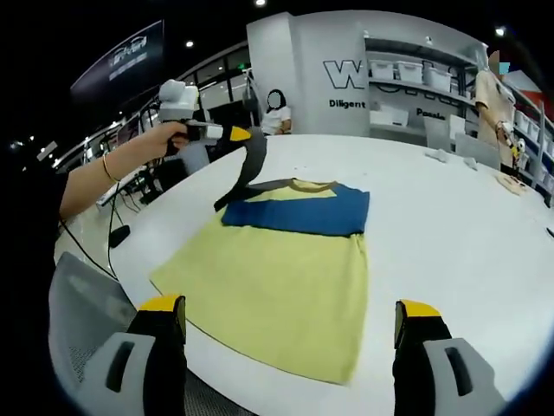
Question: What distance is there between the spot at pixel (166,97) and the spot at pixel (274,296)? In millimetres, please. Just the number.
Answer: 356

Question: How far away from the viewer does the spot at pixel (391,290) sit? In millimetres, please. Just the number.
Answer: 212

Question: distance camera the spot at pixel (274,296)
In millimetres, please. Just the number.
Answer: 236

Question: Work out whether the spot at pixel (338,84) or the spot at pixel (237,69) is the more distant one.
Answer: spot at pixel (237,69)

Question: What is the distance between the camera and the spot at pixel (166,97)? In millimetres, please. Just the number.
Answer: 201

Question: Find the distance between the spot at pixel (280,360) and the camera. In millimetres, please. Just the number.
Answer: 161

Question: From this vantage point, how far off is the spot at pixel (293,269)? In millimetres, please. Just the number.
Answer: 272

